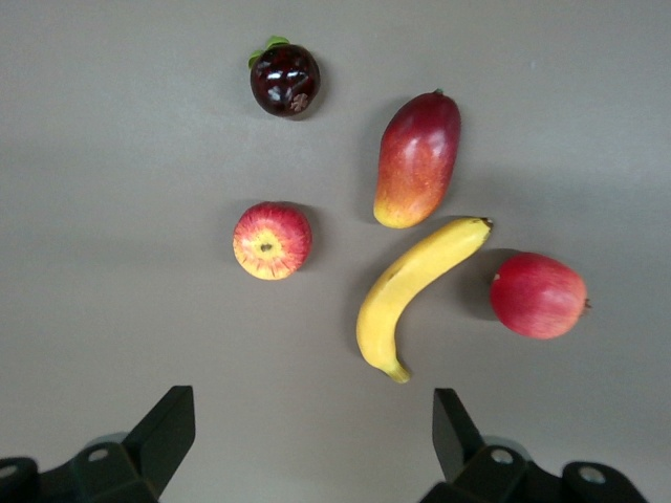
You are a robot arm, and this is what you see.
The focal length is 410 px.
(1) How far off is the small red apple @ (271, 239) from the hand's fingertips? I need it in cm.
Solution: 21.4 centimetres
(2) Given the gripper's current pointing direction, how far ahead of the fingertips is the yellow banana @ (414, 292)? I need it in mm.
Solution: 225 millimetres
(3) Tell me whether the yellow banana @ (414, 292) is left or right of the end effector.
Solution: Right
